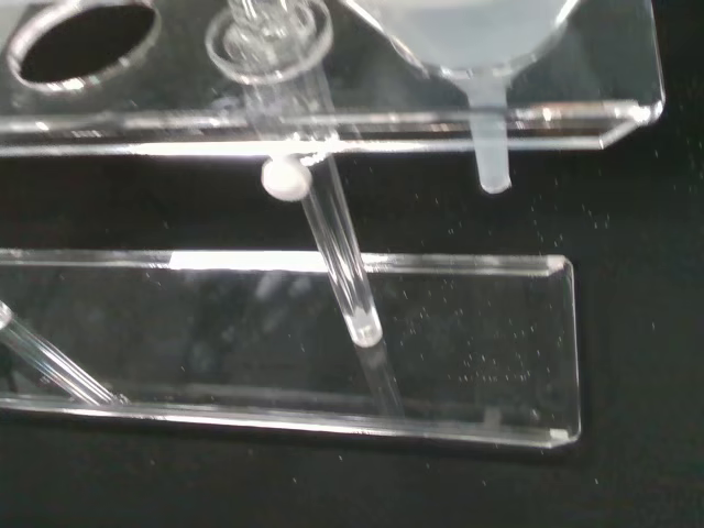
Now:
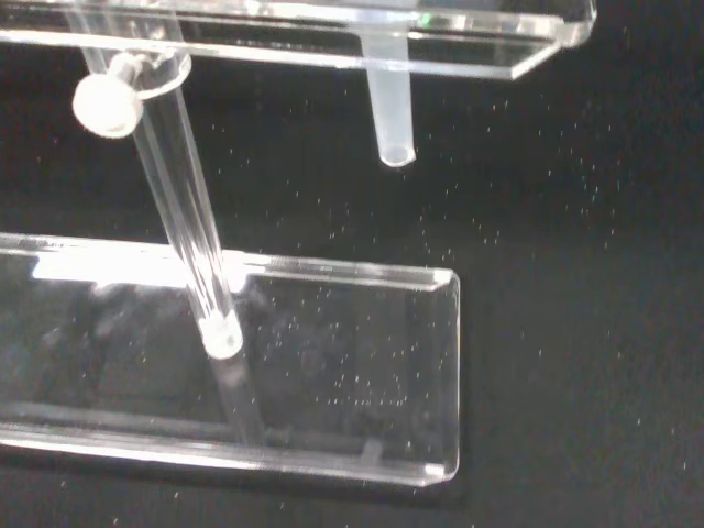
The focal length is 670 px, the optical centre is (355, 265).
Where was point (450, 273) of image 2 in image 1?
[562, 259]
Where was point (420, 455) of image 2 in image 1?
[545, 422]
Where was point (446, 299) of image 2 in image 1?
[560, 283]
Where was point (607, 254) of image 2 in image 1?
out of view
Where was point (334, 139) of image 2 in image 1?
hidden
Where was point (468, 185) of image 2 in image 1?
[575, 173]
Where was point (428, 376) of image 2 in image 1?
[547, 353]
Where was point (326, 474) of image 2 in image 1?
[462, 440]
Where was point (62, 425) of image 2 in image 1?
[244, 405]
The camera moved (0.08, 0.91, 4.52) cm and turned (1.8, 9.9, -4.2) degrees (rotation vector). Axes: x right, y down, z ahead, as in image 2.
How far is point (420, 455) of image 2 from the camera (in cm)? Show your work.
Same point in image 1: (545, 422)
Lens distortion: small
Without the rotation = (545, 422) rotated by (-1.8, -9.9, 4.2) degrees = (413, 448)
Parallax in x = 413 - 420 = -7 px, too small to triangulate
Estimated depth ≈ 25.9 cm
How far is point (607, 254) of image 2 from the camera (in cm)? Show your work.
Same point in image 1: out of view, so can't triangulate
Estimated depth ≈ 32.4 cm
